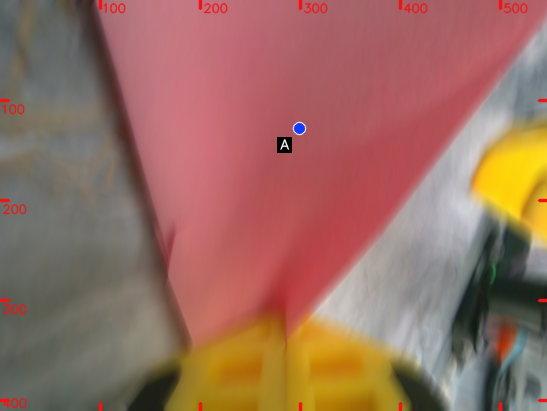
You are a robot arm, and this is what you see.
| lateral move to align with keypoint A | 4 mm to the right. |
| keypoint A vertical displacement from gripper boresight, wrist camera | 54 mm up. |
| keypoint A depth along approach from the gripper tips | 12 mm. |
